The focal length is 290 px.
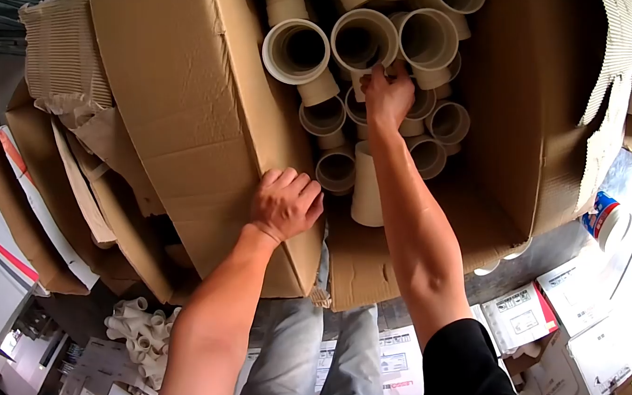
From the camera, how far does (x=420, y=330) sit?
29.1 centimetres

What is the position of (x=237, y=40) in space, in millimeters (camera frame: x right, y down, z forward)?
(-117, -226, 363)

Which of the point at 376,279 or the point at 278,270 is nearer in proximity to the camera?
the point at 278,270

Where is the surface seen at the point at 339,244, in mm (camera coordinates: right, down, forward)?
(61, 124, 743)

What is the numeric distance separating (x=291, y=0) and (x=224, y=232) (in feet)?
1.483

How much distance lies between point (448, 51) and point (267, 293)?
1.983 feet

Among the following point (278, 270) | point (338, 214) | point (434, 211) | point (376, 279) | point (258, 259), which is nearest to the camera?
point (434, 211)

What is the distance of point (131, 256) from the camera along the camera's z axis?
608 millimetres

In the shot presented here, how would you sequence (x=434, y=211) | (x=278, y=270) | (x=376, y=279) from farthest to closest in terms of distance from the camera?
(x=376, y=279) → (x=278, y=270) → (x=434, y=211)

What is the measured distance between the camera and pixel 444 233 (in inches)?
12.95

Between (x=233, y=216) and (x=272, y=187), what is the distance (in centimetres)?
11.1

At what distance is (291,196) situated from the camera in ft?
1.448

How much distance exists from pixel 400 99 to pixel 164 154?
404 mm

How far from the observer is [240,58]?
14.55 inches

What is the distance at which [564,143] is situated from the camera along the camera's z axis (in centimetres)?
36.9

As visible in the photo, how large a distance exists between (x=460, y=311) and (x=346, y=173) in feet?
2.109

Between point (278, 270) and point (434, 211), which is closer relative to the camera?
point (434, 211)

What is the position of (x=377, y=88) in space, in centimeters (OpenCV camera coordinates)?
(9.4, -16.5, 40.6)

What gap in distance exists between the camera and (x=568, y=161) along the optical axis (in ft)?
1.277

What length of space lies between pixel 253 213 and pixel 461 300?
0.342 m

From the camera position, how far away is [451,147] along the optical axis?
30.51 inches

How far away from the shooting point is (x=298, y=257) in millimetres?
556
